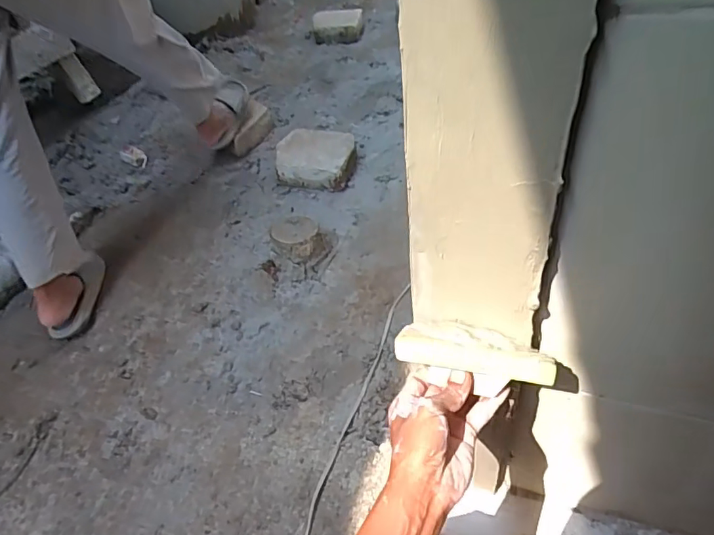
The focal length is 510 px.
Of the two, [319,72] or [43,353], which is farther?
[319,72]

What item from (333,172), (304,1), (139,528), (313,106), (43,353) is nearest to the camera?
(139,528)

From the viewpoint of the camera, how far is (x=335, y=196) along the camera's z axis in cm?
145.5

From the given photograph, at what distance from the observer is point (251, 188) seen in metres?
1.509

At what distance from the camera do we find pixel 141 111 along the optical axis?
5.860 feet

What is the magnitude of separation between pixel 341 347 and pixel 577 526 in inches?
21.54

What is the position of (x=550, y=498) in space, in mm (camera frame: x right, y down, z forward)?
(293, 349, 764)

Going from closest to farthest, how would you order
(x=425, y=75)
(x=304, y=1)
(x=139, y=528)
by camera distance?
1. (x=425, y=75)
2. (x=139, y=528)
3. (x=304, y=1)

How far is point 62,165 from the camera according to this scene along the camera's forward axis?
62.48 inches

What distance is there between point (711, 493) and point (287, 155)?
122.0 centimetres

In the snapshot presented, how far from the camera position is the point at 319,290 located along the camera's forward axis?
1207mm

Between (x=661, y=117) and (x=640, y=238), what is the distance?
0.117 meters

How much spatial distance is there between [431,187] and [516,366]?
17.6 cm

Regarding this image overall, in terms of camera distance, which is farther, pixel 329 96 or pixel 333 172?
pixel 329 96

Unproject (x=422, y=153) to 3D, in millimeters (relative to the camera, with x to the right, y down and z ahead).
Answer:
(49, -86, 380)

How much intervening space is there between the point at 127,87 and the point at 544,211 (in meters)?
1.859

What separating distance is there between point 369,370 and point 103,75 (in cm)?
143.8

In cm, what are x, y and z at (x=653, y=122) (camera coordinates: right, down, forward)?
(19.3, -9.4, 32.9)

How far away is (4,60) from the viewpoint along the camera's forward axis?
0.955m

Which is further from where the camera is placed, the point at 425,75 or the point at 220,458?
the point at 220,458

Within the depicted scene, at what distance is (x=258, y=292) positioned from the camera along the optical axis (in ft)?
4.020

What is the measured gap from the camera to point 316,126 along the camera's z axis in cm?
168.8

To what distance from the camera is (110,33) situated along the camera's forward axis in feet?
3.653
